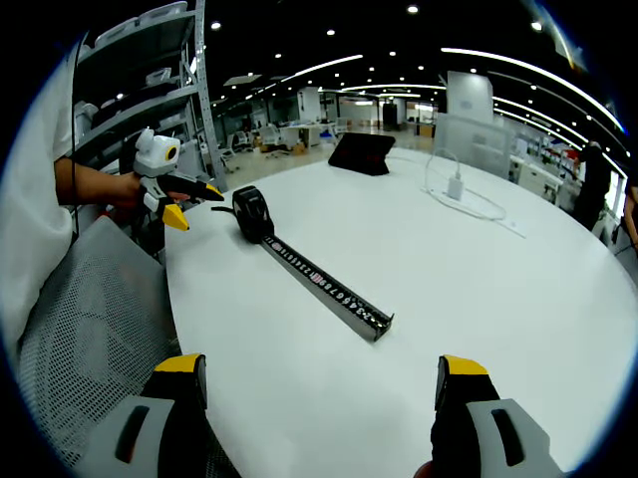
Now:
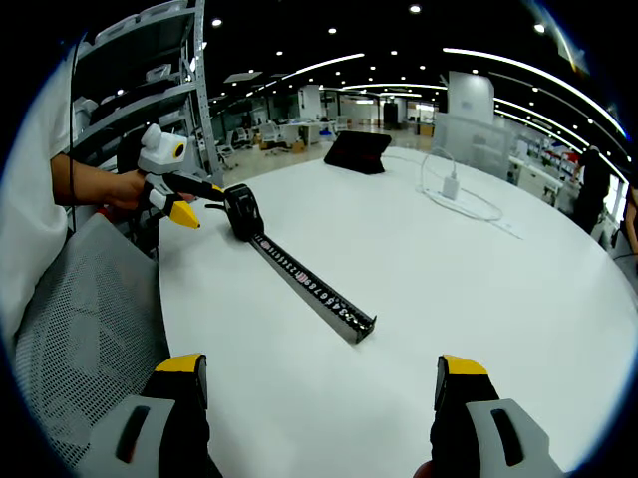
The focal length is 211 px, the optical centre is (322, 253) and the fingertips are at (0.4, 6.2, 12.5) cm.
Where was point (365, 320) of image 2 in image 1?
[382, 318]
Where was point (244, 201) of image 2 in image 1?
[255, 203]
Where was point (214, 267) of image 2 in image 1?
[223, 268]
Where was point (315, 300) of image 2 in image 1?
[331, 300]
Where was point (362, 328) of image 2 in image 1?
[380, 326]
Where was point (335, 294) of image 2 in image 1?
[351, 293]
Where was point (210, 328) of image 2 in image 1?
[217, 329]
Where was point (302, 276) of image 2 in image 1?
[317, 277]
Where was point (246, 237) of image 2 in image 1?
[257, 239]
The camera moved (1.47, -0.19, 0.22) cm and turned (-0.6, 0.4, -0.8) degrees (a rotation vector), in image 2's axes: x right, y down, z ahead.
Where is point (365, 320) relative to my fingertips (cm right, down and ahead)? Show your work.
Same point in image 1: (382, 318)
Lens distortion: too large to triangulate
Depth by eye ≈ 18.8 cm
Right of the camera ≈ 4.0 cm
Down from the camera ≈ 6.2 cm
From the fingertips = (right, down, depth) − fingertips = (4.0, 6.2, 18.8) − (0.4, 6.2, 12.5) = (3.6, 0.0, 6.3) cm
Would the fingertips close on that exact spot? no
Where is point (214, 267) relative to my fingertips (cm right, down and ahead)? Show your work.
Same point in image 1: (223, 268)
Lens distortion: small
Corrected for the turn = (223, 268) rotated by (0.6, -0.4, 0.8) degrees = (221, 264)
Disparity in x = 221 − 214 = 7 px, too small to triangulate
Depth by eye ≈ 28.4 cm
Right of the camera ≈ -15.9 cm
Down from the camera ≈ 2.0 cm
From the fingertips = (right, down, depth) − fingertips = (-15.9, 2.0, 28.4) − (0.4, 6.2, 12.5) = (-16.3, -4.2, 15.9) cm
Would the fingertips close on that exact spot? no
